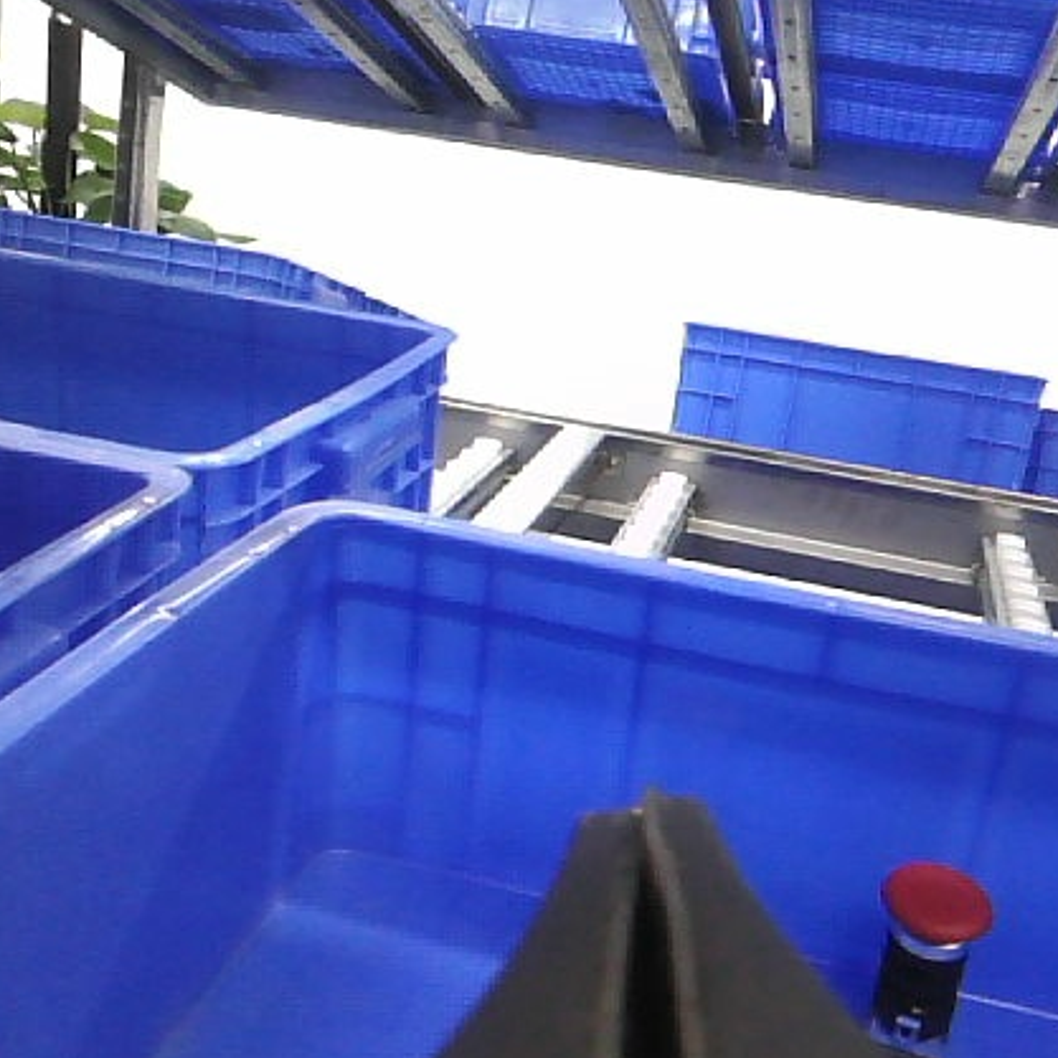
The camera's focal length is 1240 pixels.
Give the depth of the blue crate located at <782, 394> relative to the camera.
Approximately 1151 mm.
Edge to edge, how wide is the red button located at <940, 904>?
My estimate is 36 mm.
